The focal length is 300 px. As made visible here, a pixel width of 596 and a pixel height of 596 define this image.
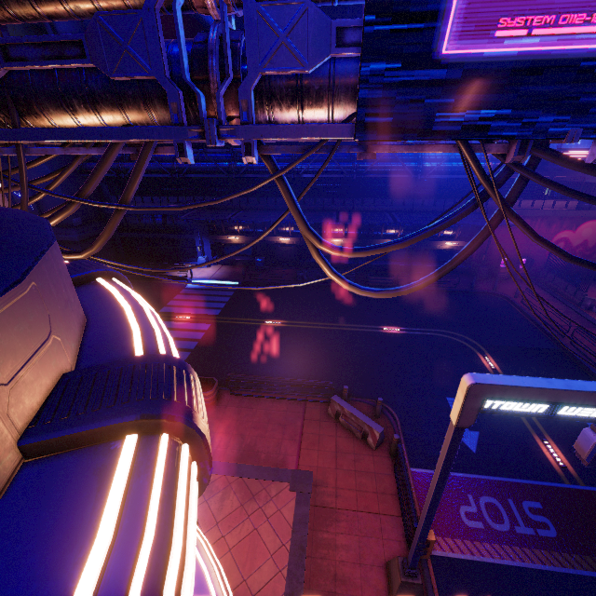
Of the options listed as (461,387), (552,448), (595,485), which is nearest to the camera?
(461,387)

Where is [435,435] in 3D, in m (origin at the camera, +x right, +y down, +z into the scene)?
(5.77, 5.77, 12.52)

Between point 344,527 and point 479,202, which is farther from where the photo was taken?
point 344,527

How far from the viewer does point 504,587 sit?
8188 mm

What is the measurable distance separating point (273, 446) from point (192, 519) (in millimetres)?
11643

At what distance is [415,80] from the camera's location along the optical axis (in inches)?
147

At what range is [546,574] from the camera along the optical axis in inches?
332

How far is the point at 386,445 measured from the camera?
1188cm

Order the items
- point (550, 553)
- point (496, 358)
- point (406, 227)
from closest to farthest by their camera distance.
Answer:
point (550, 553)
point (496, 358)
point (406, 227)

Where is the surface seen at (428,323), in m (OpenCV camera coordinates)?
(8.98, 1.76, 20.45)

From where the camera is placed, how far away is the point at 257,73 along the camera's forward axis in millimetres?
4141

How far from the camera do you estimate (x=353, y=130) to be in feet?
14.1

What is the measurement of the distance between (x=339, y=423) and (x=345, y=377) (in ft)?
10.4

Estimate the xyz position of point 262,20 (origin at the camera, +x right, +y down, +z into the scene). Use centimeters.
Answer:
(-47, -362, 388)

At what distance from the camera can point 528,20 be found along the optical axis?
10.7 feet

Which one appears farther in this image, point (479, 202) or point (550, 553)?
point (550, 553)

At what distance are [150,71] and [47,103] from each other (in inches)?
90.8

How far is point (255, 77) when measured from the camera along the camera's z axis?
417 cm

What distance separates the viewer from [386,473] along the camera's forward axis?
10.9 metres

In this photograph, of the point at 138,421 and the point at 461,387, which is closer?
the point at 138,421

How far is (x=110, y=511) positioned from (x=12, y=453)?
538 mm

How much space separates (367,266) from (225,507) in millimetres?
23205

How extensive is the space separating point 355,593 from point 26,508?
10159 mm
